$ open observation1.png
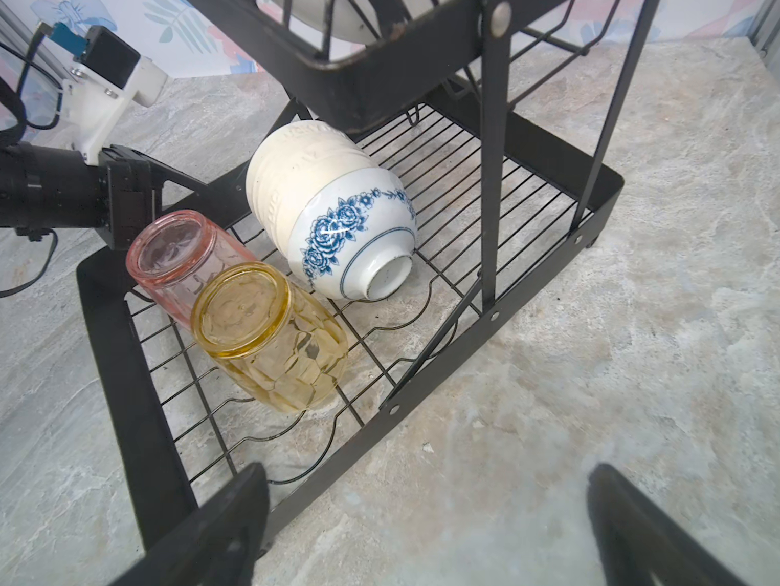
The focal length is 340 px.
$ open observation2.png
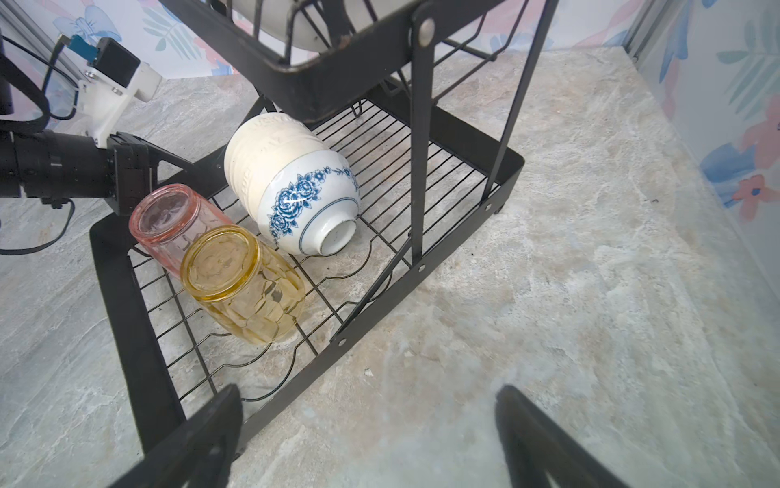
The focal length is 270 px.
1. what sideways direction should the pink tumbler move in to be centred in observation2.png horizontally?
right
